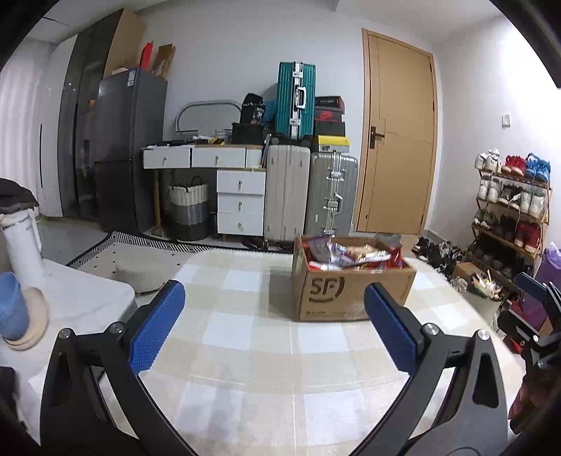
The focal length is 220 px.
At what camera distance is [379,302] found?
0.09 m

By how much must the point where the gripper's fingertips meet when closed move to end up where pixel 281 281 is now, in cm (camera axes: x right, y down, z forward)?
(1.6, 11.9, 39.3)

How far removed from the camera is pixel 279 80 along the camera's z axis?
1592 millimetres

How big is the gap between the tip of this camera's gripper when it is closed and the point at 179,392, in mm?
255

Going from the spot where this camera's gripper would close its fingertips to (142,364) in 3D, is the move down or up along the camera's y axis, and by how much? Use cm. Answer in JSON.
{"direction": "down", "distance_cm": 2.1}

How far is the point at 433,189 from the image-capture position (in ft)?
8.04

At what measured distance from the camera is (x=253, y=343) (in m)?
0.32

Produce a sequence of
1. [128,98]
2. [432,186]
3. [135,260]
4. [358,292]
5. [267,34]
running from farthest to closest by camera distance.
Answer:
[432,186], [267,34], [128,98], [135,260], [358,292]

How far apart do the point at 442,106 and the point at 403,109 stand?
0.77m

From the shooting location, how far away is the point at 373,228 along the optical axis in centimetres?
262.6

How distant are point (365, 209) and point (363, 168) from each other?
52.9 centimetres

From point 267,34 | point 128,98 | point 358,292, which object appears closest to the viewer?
point 358,292

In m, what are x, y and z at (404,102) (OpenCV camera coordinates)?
(1.606, -1.454, 2.032)

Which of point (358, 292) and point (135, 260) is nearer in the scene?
point (358, 292)

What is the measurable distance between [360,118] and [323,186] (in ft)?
3.65

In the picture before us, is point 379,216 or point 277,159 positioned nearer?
point 277,159

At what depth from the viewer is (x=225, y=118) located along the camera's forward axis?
2.13 m

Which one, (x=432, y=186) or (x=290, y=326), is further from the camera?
(x=432, y=186)

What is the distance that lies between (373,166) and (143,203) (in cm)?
266.6

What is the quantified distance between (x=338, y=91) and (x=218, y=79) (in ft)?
4.42

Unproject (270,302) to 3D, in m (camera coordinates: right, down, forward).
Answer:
(-0.010, 0.177, 0.437)

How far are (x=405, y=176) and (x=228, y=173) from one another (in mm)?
2172

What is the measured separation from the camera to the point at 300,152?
5.517ft

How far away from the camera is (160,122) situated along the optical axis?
2.02 m

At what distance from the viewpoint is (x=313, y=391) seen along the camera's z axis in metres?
0.23

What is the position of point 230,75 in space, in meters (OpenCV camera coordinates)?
(-0.501, -1.620, 2.000)

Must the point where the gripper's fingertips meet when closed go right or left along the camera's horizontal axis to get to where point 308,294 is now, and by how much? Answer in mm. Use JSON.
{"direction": "right", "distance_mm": 58}
